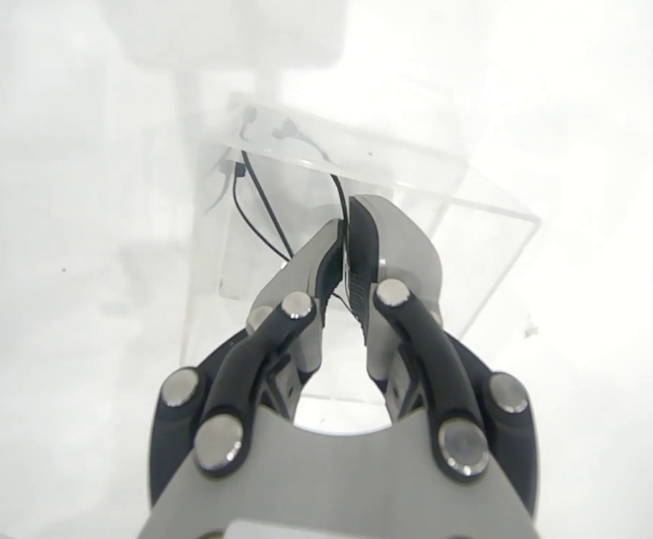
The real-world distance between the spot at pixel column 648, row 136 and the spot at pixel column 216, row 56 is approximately 0.166 metres.
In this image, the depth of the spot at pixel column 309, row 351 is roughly 0.084 metres.
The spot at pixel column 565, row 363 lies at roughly 0.201 metres from the camera.
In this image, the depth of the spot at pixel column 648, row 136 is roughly 0.114 metres.
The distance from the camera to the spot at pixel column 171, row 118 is 0.104 metres.
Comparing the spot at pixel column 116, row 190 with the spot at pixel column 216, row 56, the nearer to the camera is the spot at pixel column 216, row 56.
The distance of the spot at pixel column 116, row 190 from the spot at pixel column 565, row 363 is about 0.255 metres.
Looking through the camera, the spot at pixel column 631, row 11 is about 0.087 metres away.
